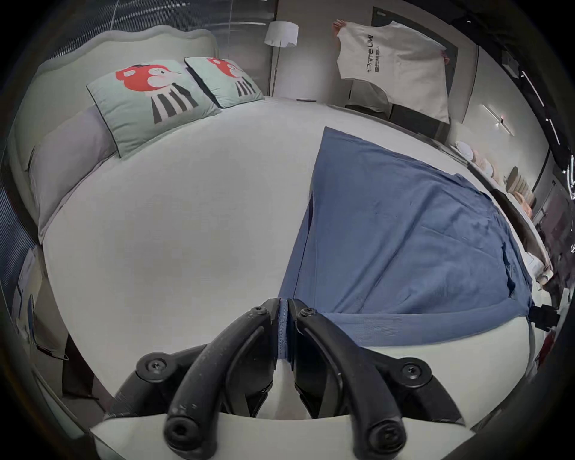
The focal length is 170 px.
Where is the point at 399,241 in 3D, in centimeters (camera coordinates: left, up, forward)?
(-13.0, -1.4, 17.2)

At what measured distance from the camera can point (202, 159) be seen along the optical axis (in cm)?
25.3

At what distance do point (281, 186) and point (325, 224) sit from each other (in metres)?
0.08

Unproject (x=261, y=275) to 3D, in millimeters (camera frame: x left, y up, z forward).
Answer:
(23, -39, 139)

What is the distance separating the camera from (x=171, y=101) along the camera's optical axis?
1.085 ft

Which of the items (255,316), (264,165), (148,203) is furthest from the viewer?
(264,165)

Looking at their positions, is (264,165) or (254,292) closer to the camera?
(254,292)

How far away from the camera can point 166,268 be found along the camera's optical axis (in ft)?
0.43

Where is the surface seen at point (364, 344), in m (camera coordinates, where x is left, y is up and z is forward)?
(-0.064, -0.096, 0.112)

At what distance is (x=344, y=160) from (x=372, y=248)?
0.605ft

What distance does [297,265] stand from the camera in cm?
15.0

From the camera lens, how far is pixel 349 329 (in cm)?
11.7

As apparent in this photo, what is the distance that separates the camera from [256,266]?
14.4 centimetres

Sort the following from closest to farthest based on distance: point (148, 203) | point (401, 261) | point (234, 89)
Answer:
point (401, 261) → point (148, 203) → point (234, 89)

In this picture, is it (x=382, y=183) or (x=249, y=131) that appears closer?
(x=382, y=183)

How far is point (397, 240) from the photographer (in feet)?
0.56

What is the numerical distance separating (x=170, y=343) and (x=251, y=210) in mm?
153

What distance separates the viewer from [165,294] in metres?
0.12

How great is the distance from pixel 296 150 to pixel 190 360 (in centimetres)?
32.0

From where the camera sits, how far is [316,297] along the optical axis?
133 mm

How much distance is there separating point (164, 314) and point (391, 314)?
0.20m

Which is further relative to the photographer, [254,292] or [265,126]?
[265,126]

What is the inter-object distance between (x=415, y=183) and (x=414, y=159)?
0.544ft
